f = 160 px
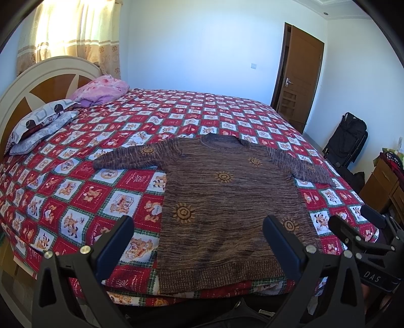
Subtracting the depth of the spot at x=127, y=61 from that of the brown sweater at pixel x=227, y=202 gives -1524 mm.
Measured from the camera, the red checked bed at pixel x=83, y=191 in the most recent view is 324 mm away.
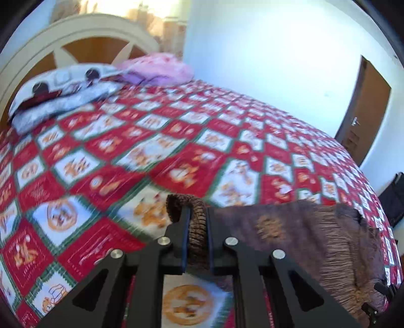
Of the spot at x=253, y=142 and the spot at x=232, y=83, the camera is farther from the spot at x=232, y=83.
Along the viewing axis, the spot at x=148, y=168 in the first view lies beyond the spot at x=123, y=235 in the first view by 360 mm.
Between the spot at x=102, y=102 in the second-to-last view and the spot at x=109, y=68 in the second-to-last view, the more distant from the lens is the spot at x=109, y=68 in the second-to-last view.
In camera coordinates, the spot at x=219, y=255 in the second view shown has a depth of 73 mm.
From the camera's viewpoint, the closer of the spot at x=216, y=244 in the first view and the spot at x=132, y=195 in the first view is the spot at x=216, y=244 in the first view.
